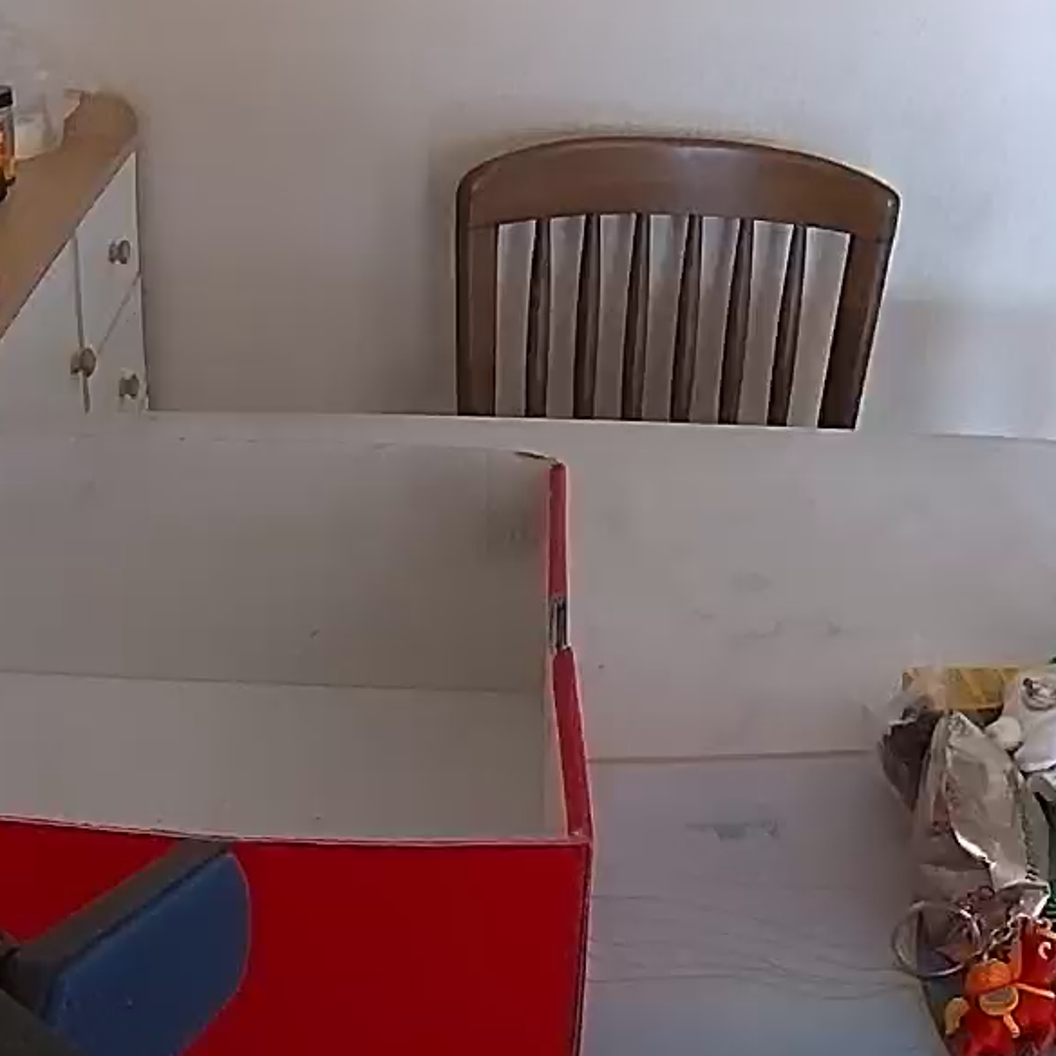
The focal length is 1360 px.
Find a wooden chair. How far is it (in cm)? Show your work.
Location: (698, 284)
Edges: (454, 273), (884, 286)
Size in pixels = sqrt((884 - 454)^2 + (286 - 273)^2) = 430 px
True size: about 44.2 cm
Depth = focal length * true size / size in pixels = 1360 * 44.2 / 430 = 139.8 cm
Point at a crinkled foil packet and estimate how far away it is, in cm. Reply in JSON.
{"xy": [973, 809], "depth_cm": 43.7}
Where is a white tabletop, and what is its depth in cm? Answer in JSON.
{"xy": [792, 574], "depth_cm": 67.5}
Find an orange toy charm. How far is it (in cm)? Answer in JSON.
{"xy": [1018, 999], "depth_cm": 41.1}
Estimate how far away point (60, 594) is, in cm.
51.3
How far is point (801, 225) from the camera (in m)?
1.358
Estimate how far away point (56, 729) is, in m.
0.502
